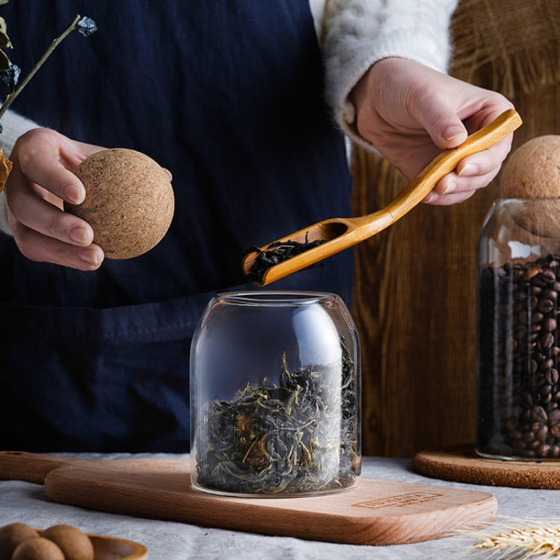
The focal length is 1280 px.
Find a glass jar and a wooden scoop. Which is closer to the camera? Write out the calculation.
Glass jar: pixel (274, 395), depth ≈ 70.0 cm
Wooden scoop: pixel (383, 216), depth ≈ 77.9 cm
Compare the depths: 70.0 < 77.9
Answer: glass jar
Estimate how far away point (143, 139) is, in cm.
91.3
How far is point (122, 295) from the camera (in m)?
0.921
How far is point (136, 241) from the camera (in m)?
0.739
